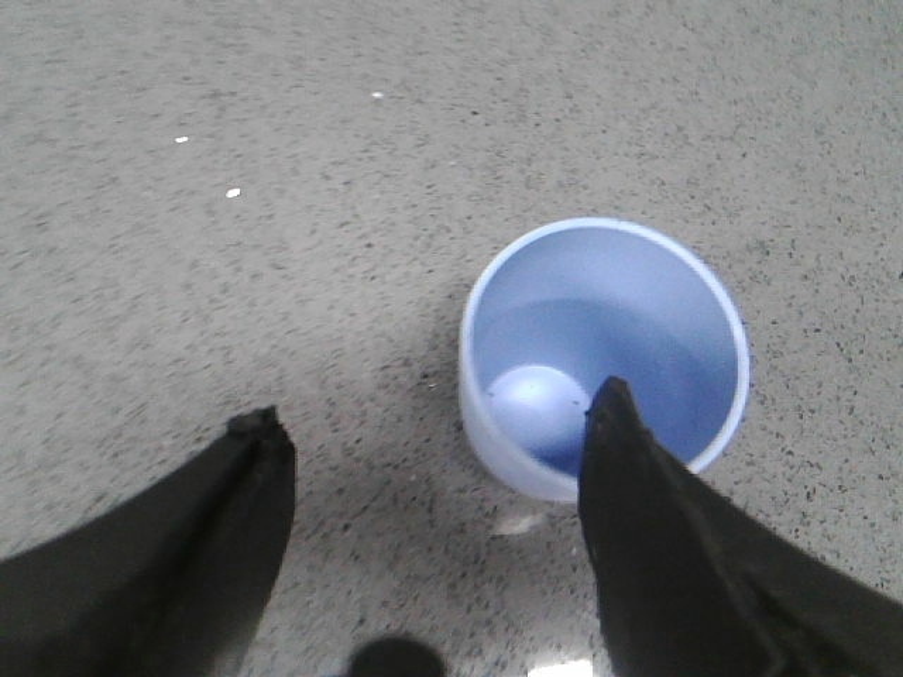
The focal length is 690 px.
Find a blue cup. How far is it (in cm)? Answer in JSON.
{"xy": [604, 351], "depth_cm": 26.5}
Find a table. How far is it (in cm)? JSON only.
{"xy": [210, 253], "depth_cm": 30.8}
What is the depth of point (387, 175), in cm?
32.8
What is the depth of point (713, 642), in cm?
7.4
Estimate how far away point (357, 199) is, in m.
0.322
